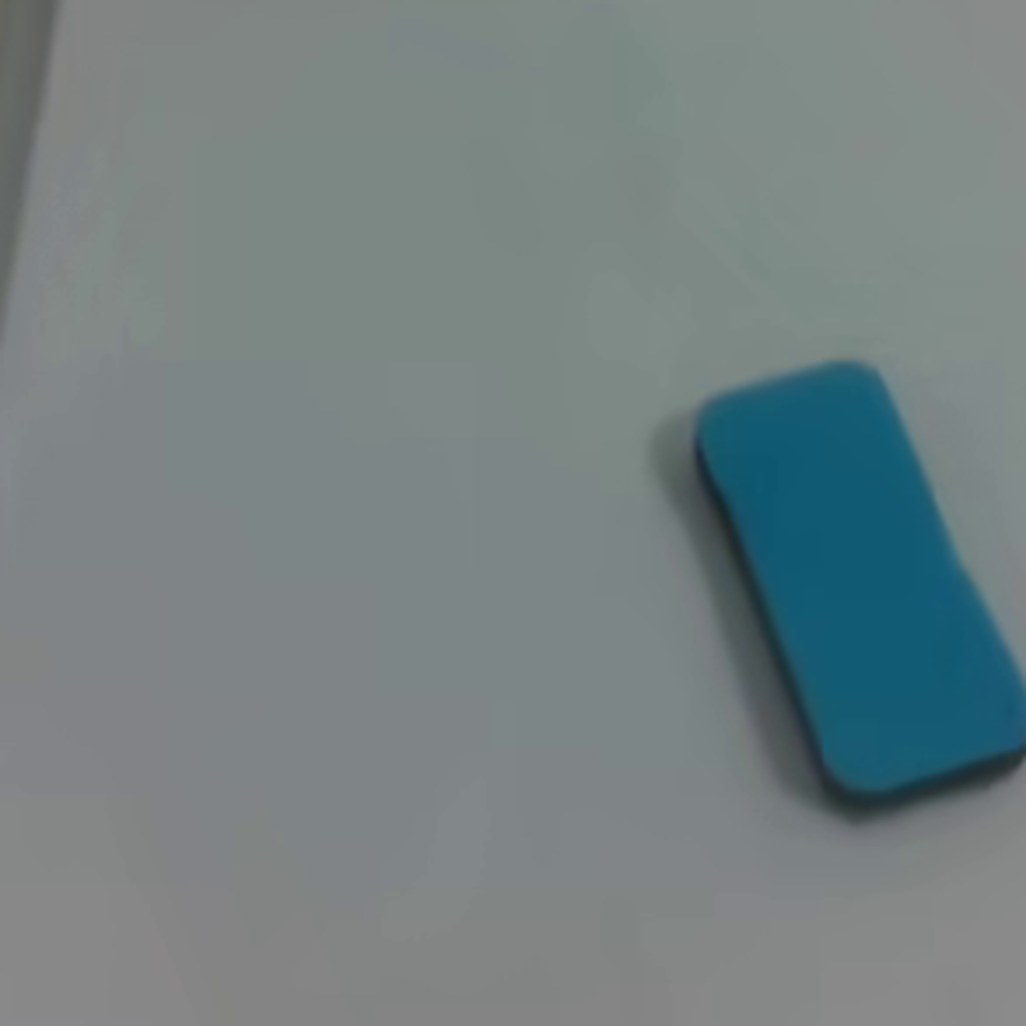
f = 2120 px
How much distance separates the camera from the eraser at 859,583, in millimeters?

487

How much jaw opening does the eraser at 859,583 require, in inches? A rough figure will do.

2

